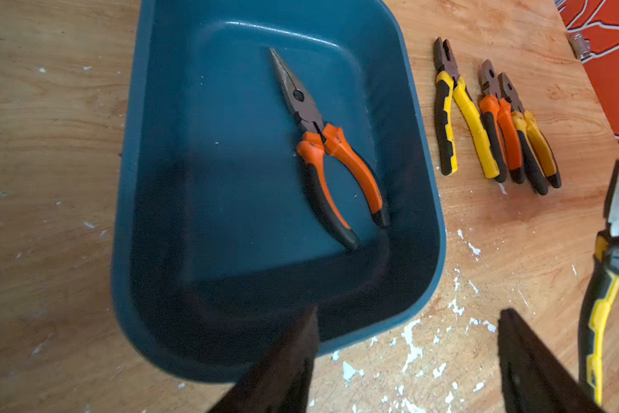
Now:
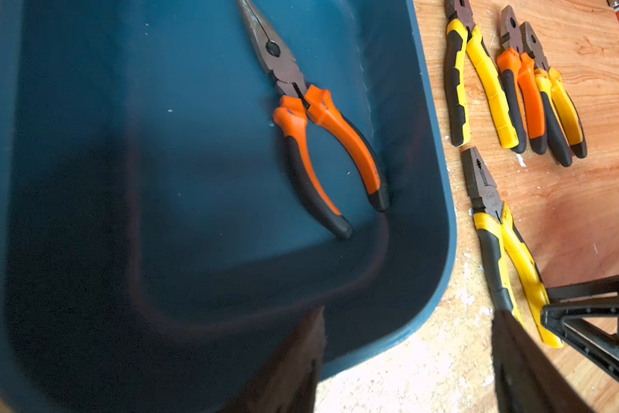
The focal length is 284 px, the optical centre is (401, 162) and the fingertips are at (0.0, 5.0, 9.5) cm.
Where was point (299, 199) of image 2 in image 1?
[316, 216]
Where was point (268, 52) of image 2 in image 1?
[294, 98]
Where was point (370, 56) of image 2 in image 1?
[374, 101]
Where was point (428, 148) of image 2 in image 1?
[422, 175]
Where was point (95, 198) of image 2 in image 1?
[164, 210]
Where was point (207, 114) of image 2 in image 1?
[245, 146]
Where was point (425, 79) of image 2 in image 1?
[419, 119]
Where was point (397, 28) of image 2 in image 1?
[396, 78]
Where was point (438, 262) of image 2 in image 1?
[431, 265]
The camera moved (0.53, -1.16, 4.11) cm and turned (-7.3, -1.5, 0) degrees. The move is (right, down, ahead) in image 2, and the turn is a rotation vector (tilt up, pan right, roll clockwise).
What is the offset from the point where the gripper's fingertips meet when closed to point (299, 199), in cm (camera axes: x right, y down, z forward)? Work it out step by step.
Same point in image 1: (316, 216)
Lens distortion: small
Without the rotation = (316, 216) rotated by (7.3, 1.5, 0) degrees = (325, 179)
Disparity in x = 325 - 299 = 26 px
Pixels from centre = 325 - 401 = -76 px
Depth = (focal length · move right - pixels from centre · move ahead) / disparity = (284 · 0.53 - (-76) · 4.11) / 26 = (150.52 - (-312.36)) / 26 = 462.88 / 26 = 17.8 cm
Right of the camera = (x - centre x) · depth / focal length = (299 - 401) · 17.8 / 284 = -6.4 cm
Down from the camera = (y - centre y) · depth / focal length = (199 - 162) · 17.8 / 284 = 2.3 cm
Offset = (right, down, depth) - fingertips = (-6.4, 2.3, 17.8) - (0.0, 5.0, 9.5) = (-6.4, -2.7, 8.3) cm
Would the fingertips close on that exact spot? no
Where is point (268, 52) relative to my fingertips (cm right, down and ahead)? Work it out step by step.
Same point in image 1: (294, 98)
Lens distortion: small
Without the rotation = (294, 98) rotated by (7.3, 1.5, 0) degrees = (299, 59)
Disparity in x = 299 - 268 = 31 px
Pixels from centre = 299 - 401 = -102 px
Depth = (focal length · move right - pixels from centre · move ahead) / disparity = (284 · 0.53 - (-102) · 4.11) / 31 = (150.52 - (-419.22)) / 31 = 569.74 / 31 = 18.4 cm
Right of the camera ≈ -8.7 cm
Down from the camera ≈ -6.7 cm
Offset = (right, down, depth) - fingertips = (-8.7, -6.7, 18.4) - (0.0, 5.0, 9.5) = (-8.7, -11.7, 8.9) cm
Would the fingertips close on that exact spot? no
